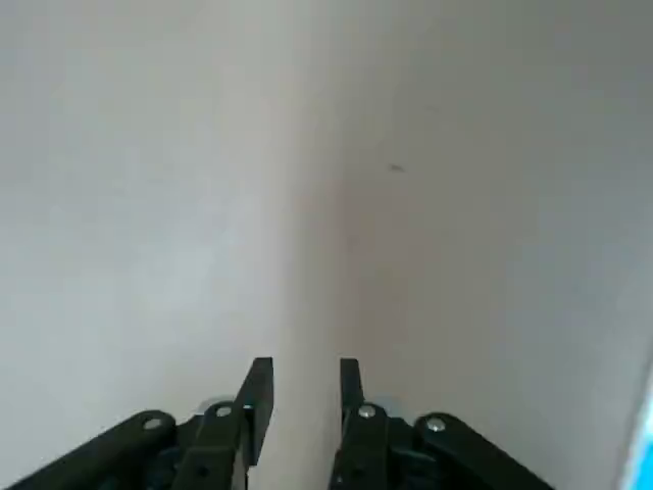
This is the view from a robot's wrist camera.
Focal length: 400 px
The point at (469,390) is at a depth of 0.243 m.
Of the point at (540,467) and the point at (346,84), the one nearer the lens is the point at (346,84).
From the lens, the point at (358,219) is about 0.225 m away.
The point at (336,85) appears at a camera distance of 0.213 m.
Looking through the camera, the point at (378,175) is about 0.220 m away.
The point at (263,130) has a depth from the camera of 0.219 m.
